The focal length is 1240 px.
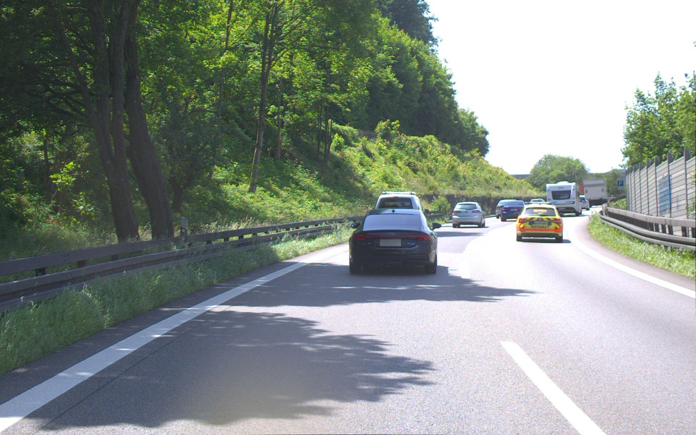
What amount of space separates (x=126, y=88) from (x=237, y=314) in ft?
37.7

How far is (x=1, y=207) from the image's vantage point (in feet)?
127

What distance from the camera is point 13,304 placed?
13.0 metres

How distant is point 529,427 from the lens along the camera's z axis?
863 centimetres

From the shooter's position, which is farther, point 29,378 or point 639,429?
point 29,378

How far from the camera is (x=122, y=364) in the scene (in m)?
11.6

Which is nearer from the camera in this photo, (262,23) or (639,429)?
(639,429)

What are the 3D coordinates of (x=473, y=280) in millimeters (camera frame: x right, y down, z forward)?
(2581, 1345, 24997)

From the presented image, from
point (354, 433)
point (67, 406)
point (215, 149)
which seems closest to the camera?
point (354, 433)

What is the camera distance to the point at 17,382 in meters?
10.5

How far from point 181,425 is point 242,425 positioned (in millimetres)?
436

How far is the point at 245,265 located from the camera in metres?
26.1

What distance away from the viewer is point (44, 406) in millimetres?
9278

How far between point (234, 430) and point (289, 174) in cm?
6335

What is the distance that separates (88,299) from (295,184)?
55463 millimetres

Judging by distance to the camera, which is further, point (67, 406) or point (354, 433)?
point (67, 406)

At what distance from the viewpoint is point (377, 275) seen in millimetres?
26330

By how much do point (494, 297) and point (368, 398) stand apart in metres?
11.1

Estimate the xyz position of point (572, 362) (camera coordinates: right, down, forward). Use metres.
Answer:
(2.25, 1.47, 12.32)

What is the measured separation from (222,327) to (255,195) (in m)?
47.9

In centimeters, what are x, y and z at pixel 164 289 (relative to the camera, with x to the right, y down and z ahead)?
(-260, 109, 1785)

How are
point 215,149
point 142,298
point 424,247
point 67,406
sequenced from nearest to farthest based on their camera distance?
point 67,406
point 142,298
point 424,247
point 215,149

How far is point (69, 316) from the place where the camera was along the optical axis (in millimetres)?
13391
